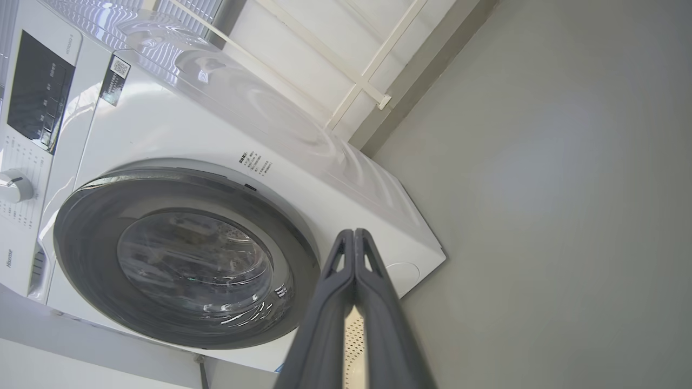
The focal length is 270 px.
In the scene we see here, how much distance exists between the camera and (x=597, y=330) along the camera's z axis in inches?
13.05

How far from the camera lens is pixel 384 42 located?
40.81 inches

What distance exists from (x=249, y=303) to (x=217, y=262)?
0.114m

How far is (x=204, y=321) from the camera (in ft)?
1.877

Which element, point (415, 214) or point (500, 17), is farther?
point (500, 17)

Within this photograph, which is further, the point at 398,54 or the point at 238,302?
the point at 398,54

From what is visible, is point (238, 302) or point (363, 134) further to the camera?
point (363, 134)

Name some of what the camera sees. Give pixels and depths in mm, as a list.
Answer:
- white-framed panel wall (324,32): 1003 mm

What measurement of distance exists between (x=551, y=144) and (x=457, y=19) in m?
0.764

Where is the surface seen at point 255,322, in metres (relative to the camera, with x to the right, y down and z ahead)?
(-0.194, 0.275, 0.563)

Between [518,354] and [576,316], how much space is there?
10.2 centimetres

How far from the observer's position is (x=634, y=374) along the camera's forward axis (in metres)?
0.281

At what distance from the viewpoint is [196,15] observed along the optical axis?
2.937 ft

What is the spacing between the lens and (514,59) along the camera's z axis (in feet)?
2.449

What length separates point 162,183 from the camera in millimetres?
371

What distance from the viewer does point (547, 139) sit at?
1.756 ft

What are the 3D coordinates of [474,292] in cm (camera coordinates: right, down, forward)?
(24.8, 18.7, 50.6)

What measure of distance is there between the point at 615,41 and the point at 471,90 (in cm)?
38.0
